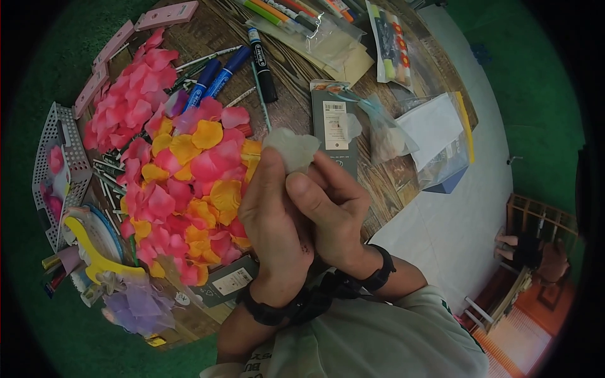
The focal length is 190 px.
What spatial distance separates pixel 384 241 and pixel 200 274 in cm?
119.9

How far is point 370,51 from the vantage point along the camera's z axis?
257mm

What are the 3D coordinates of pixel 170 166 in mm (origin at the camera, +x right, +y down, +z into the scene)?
(-169, -37, 222)

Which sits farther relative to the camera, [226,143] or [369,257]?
[226,143]

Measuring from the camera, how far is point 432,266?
52.93 inches

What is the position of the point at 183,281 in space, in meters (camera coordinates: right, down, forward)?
(-0.211, 0.166, 0.295)

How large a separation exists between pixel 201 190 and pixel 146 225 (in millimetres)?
133

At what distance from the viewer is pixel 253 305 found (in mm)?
186

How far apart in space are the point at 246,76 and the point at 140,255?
382mm

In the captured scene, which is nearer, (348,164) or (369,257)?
(369,257)

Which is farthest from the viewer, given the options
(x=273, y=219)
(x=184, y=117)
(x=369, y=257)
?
(x=184, y=117)

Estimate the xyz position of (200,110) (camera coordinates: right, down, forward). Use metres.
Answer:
(-0.138, -0.122, 0.239)

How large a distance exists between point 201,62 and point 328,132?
0.234 m

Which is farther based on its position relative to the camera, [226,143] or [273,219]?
[226,143]

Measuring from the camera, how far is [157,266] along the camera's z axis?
295 mm

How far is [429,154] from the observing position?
0.299 metres

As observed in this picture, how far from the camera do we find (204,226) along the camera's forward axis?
26.0 centimetres

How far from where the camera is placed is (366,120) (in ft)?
0.936

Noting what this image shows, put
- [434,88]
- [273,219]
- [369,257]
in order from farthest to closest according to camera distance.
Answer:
1. [434,88]
2. [369,257]
3. [273,219]

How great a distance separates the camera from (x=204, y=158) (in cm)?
23.8

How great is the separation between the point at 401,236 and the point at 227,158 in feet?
4.340

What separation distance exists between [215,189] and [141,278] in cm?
27.5

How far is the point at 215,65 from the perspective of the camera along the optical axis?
0.227 m
